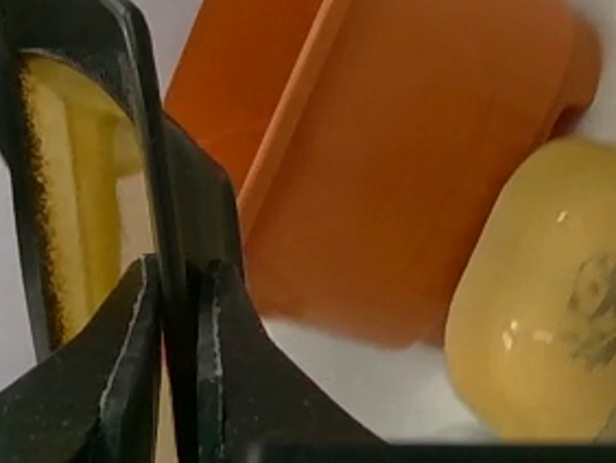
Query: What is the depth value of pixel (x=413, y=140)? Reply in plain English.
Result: I'd estimate 45.2 centimeters.
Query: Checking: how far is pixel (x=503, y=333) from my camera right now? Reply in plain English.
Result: Around 46.4 centimeters.
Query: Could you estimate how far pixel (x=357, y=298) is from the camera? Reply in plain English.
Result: Pixel (x=357, y=298) sits about 48.6 centimeters away.
